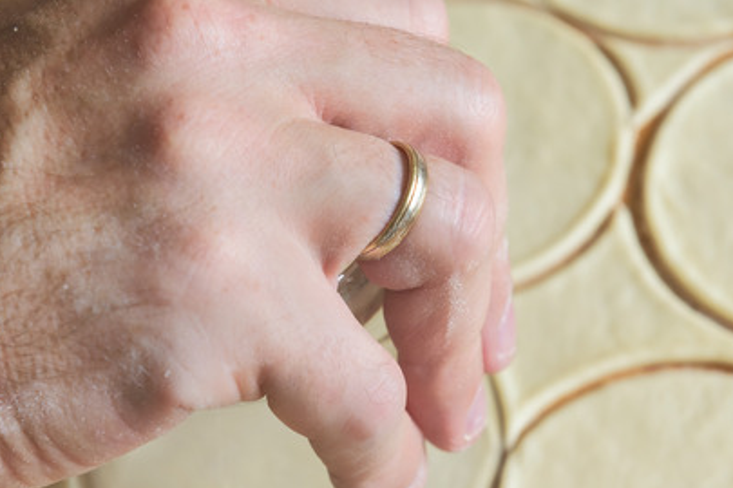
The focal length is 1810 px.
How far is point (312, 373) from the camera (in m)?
0.321
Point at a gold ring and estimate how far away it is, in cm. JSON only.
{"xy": [402, 206], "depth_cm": 32.5}
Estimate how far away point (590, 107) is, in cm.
43.8
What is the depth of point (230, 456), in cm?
40.2
